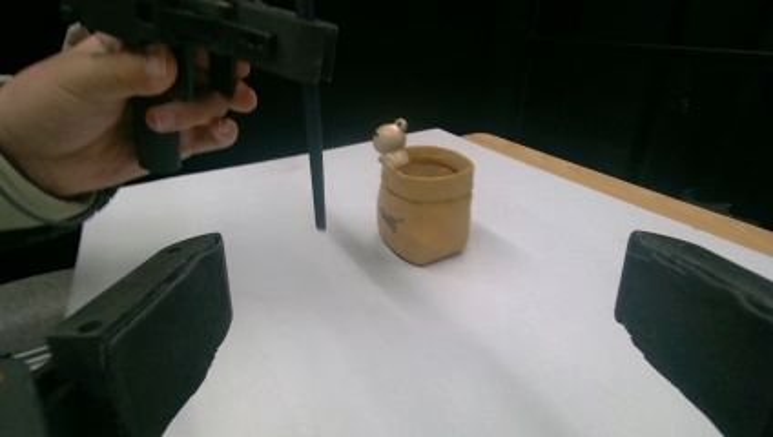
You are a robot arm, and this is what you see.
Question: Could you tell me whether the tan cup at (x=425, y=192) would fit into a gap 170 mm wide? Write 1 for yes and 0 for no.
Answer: 1

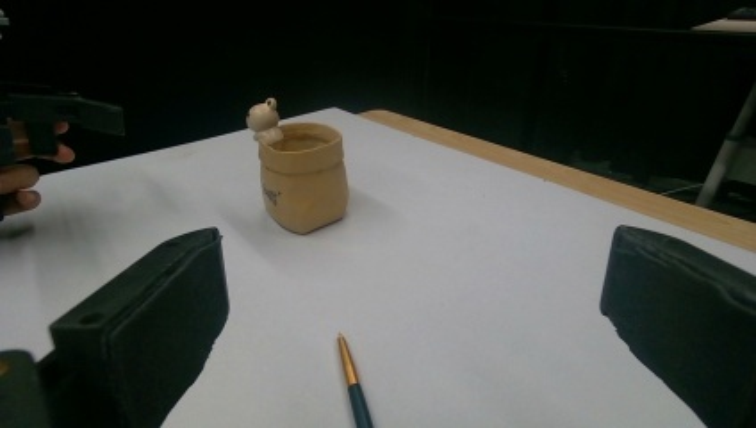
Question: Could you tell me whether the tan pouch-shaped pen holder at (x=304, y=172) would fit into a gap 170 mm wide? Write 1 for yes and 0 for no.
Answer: 1

